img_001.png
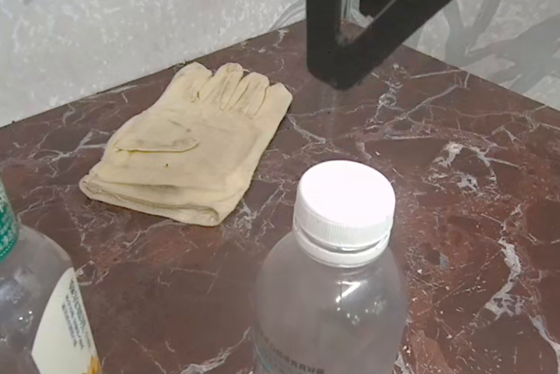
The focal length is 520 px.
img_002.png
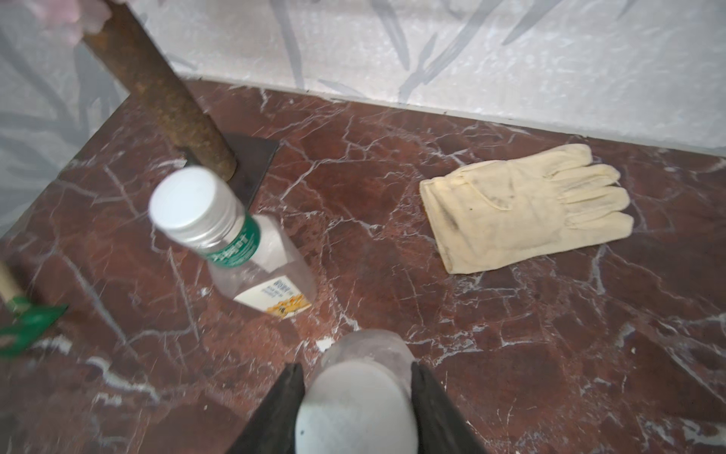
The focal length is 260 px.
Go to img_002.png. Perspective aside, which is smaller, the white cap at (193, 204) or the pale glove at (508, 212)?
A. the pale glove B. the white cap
B. the white cap
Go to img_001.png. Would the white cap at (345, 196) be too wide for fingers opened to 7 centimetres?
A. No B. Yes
A. No
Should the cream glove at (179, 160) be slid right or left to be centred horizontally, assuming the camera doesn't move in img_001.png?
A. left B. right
B. right
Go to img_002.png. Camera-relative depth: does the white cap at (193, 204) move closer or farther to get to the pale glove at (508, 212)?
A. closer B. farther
B. farther
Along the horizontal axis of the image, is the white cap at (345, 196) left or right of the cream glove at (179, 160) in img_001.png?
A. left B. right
B. right
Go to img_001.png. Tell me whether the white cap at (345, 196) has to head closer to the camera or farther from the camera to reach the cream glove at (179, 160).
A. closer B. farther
B. farther
